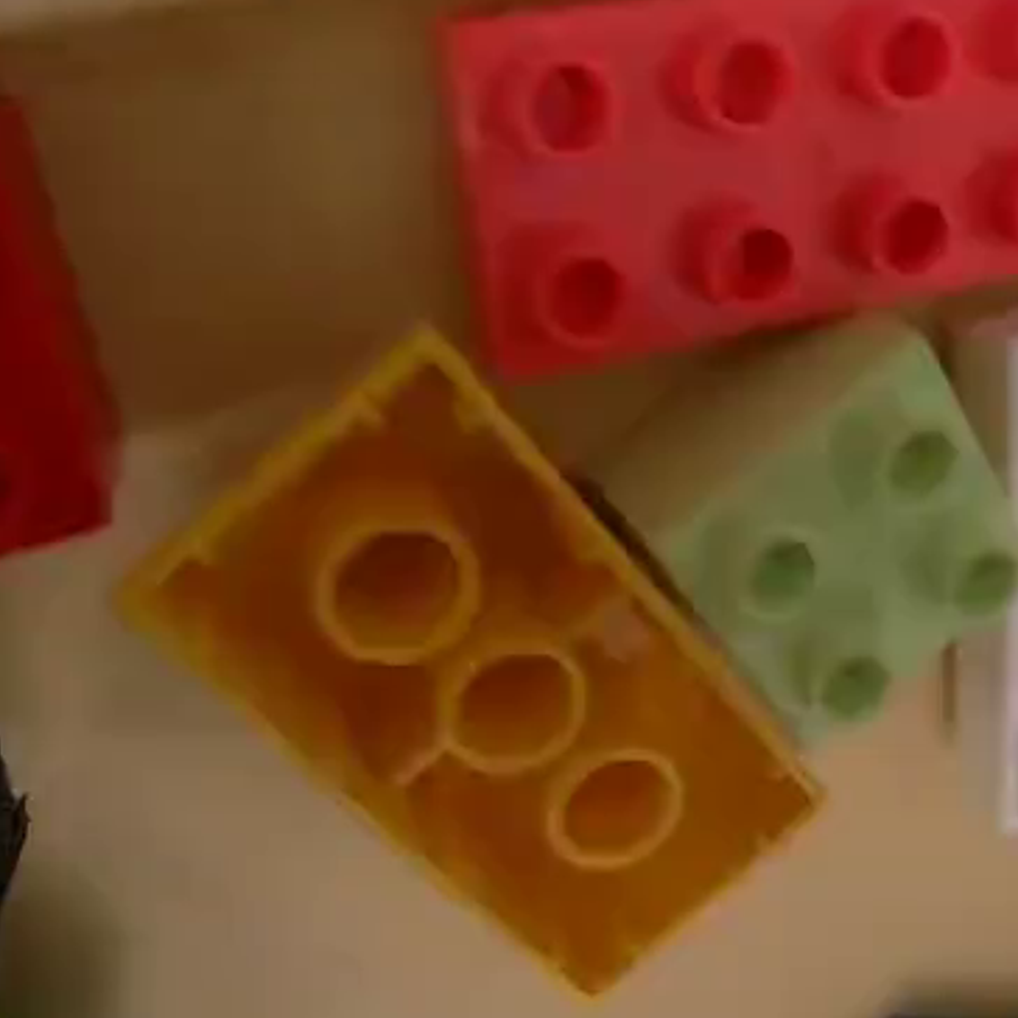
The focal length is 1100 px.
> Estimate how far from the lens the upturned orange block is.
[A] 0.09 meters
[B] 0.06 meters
A
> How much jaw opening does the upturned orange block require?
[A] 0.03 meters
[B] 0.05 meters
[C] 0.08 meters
A
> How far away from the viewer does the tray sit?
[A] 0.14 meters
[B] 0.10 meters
B
